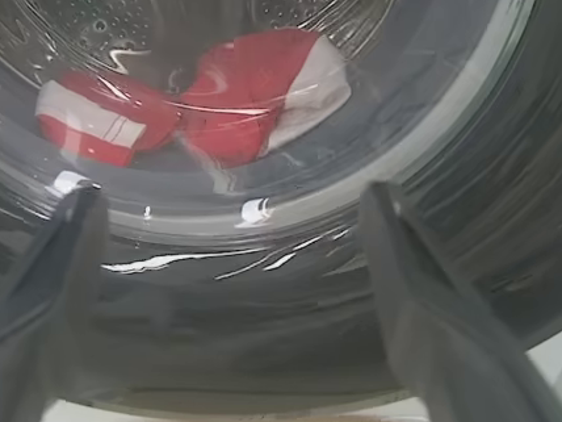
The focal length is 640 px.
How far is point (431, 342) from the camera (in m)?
0.072
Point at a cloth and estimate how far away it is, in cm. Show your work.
Pixel: (271, 88)
Edges: (182, 130), (338, 52)
Apparent span = sqrt((338 - 182)^2 + (130 - 52)^2) = 174 px
Physical span ≈ 10.9 cm
Distance = focal length * physical span / apparent span = 640 * 10.9 / 174 = 40.1 cm
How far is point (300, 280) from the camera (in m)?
0.365
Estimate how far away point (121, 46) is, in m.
0.396
